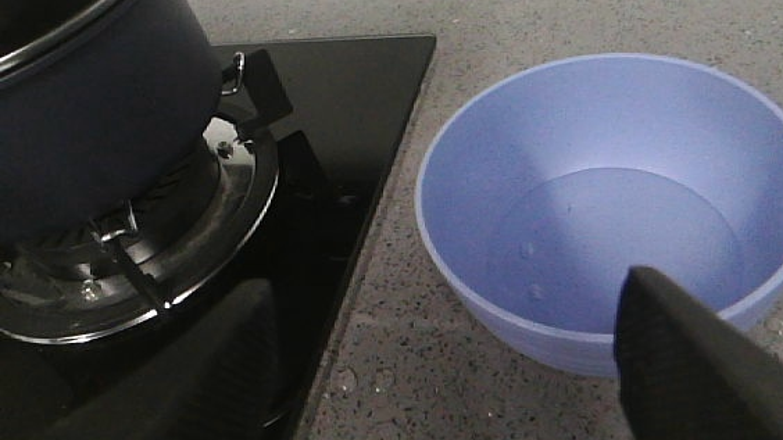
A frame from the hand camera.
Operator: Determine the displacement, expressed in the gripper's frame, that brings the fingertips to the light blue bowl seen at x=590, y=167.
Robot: right 2.9 inches, down 2.4 inches, forward 8.4 inches
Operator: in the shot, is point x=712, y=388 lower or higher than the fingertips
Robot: lower
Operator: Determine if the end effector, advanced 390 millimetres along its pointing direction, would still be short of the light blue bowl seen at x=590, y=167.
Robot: no
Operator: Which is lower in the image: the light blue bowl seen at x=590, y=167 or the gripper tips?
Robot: the gripper tips
